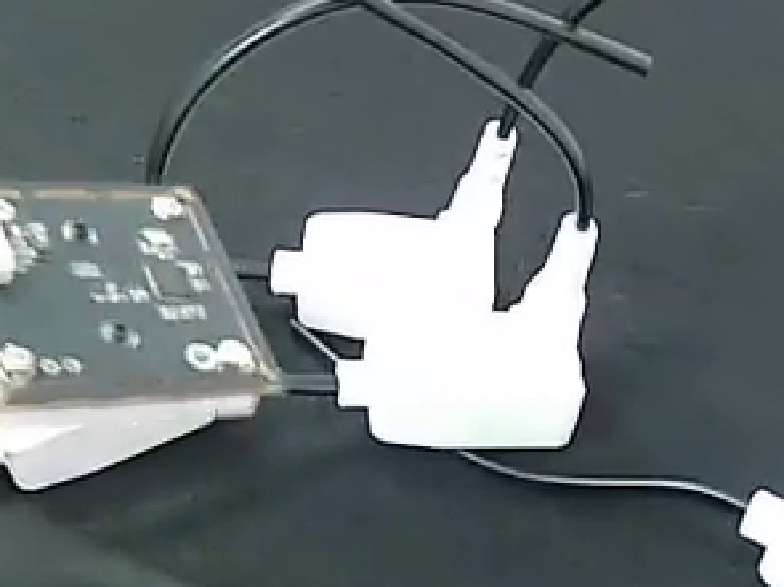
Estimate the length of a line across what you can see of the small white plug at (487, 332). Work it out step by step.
Actual size ≈ 4.9 cm
Edges: (373, 332), (580, 332)
Size in the image = 580 - 373 = 207 px
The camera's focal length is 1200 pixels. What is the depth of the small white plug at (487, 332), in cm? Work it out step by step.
Distance = focal length * actual size / size in the image = 1200 * 4.9 / 207 = 28.4 cm
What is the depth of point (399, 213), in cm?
32.8
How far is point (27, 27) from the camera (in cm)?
36.8
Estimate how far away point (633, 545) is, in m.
0.272
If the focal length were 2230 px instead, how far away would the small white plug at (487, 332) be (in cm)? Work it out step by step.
Distance = focal length * actual size / size in the image = 2230 * 4.9 / 207 = 52.8 cm
